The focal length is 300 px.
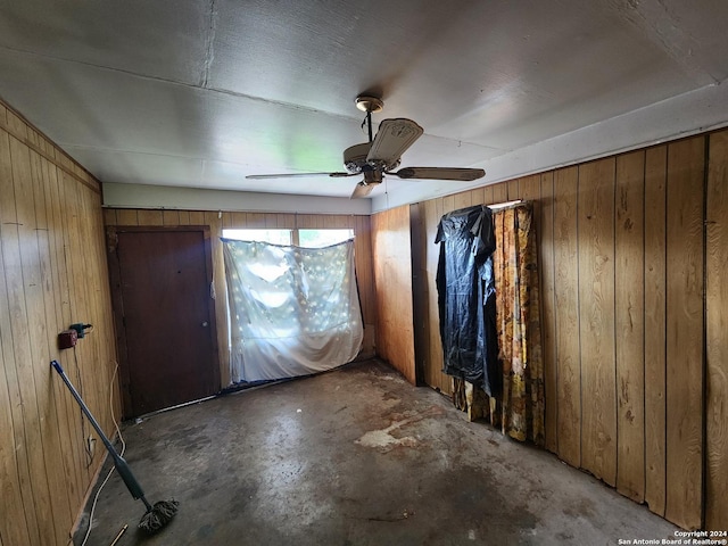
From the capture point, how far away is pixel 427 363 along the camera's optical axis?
11.6 feet

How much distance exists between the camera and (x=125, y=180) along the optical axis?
2.94 m

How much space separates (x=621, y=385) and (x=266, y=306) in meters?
3.30

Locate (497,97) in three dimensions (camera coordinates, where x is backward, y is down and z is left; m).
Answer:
(-1.56, -0.90, -0.69)

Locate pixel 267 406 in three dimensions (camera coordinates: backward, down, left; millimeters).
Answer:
(-3230, 1419, 1021)

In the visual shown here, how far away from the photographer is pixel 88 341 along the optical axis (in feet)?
7.58

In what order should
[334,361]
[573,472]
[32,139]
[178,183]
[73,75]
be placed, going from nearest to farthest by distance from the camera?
[73,75] < [32,139] < [573,472] < [178,183] < [334,361]

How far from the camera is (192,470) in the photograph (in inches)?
90.7

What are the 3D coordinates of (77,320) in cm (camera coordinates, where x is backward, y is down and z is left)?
(-217, 34, 204)

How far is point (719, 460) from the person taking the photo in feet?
5.07

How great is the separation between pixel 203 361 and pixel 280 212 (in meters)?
1.95

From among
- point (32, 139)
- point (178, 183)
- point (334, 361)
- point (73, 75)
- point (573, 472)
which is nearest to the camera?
point (73, 75)

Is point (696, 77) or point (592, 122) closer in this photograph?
point (696, 77)

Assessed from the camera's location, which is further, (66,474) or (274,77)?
(66,474)

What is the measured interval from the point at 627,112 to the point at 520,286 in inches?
48.0

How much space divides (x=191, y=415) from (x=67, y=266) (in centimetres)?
185

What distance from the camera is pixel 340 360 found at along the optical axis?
4164mm

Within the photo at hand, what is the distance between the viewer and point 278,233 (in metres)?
3.90

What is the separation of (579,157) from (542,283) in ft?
2.95

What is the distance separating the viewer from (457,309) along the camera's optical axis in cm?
284

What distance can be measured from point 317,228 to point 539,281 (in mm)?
2739

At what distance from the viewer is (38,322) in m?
1.60
